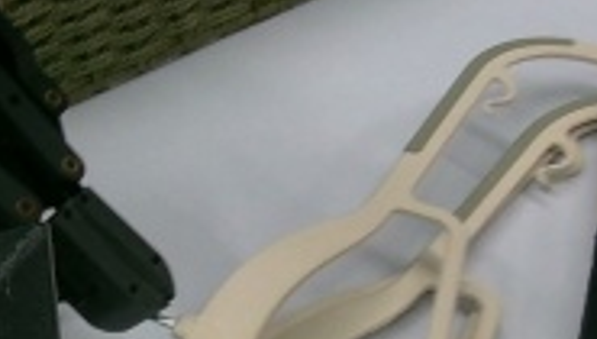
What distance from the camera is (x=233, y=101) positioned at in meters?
0.36

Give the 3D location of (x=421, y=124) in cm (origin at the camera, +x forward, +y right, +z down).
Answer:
(32.8, 5.6, -2.0)

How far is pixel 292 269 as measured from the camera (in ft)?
0.74

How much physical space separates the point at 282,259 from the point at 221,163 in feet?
0.33

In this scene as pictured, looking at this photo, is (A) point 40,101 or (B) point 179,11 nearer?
(A) point 40,101

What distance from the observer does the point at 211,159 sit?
1.058 ft

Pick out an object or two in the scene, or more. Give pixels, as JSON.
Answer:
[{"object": "hangers", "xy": [414, 301]}]

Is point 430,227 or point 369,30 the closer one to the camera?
point 430,227

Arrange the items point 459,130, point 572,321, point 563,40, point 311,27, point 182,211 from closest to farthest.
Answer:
point 572,321 < point 182,211 < point 459,130 < point 563,40 < point 311,27

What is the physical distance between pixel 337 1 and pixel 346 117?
4.56 inches

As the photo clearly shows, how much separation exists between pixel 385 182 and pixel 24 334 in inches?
8.42

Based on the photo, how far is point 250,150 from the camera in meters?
0.32

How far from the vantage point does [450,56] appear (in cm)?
37.0

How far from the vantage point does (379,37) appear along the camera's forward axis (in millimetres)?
391

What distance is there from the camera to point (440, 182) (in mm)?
296

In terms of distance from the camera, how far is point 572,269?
255mm

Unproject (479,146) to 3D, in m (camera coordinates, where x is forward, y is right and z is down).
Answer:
(0.312, 0.078, -0.009)

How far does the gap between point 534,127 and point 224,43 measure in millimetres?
179
